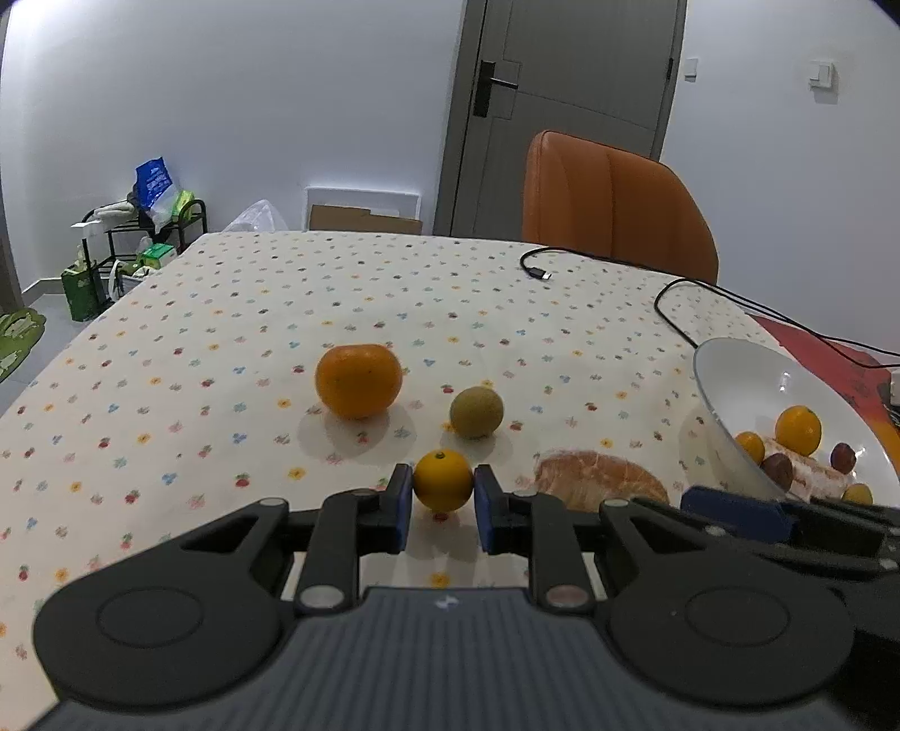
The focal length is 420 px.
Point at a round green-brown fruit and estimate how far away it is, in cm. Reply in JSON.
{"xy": [476, 412], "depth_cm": 20.5}
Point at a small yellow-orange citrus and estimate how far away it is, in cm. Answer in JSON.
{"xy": [443, 475], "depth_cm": 14.9}
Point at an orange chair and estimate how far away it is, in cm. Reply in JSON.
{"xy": [613, 208], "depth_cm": 64.7}
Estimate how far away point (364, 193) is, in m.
1.521
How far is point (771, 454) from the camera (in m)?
0.197
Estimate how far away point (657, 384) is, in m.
0.277
